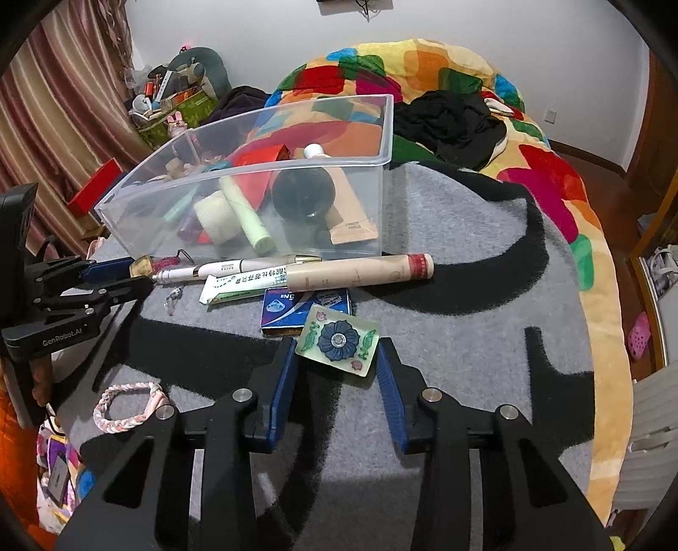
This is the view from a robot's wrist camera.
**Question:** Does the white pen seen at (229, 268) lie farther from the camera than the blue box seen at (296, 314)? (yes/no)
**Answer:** Yes.

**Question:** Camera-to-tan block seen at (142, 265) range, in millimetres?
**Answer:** ~186 mm.

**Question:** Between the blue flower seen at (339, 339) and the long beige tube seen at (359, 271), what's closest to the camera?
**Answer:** The blue flower.

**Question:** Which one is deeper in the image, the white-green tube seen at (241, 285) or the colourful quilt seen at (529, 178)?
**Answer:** The colourful quilt.

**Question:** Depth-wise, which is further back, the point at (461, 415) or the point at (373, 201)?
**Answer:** The point at (373, 201).

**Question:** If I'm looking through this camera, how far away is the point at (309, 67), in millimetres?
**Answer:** ~611 mm.

